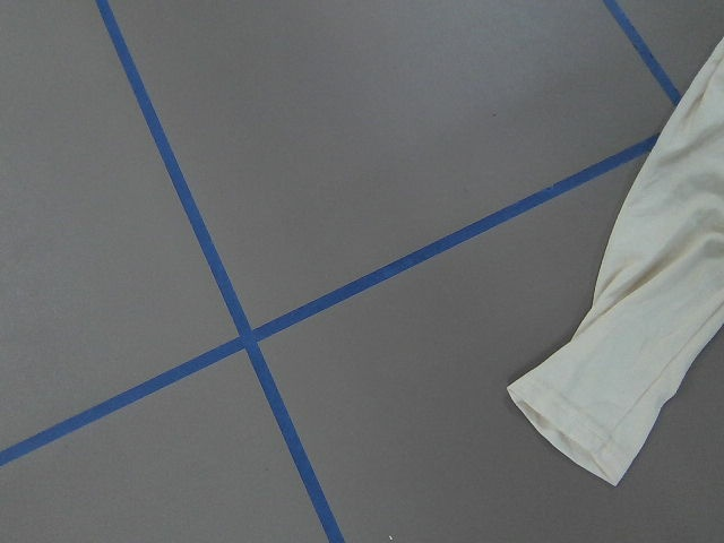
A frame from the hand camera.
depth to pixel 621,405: 38 centimeters.
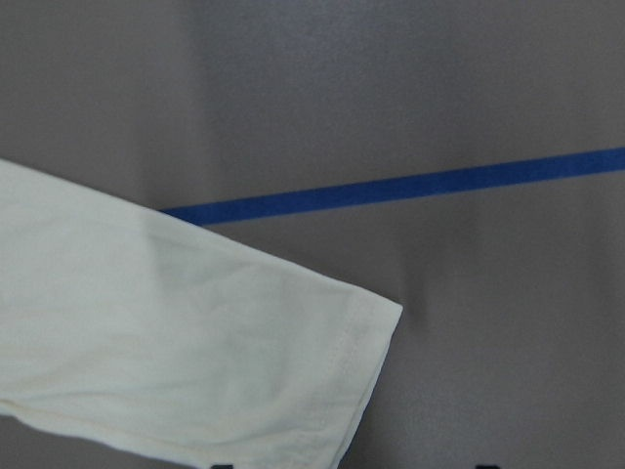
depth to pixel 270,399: 22 centimeters.
